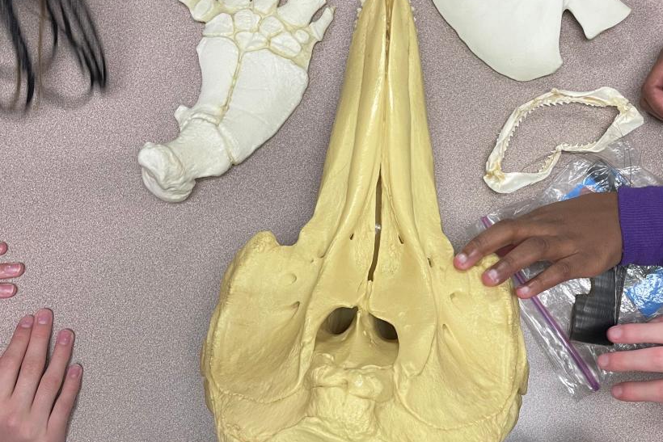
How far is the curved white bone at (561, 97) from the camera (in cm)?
89.5
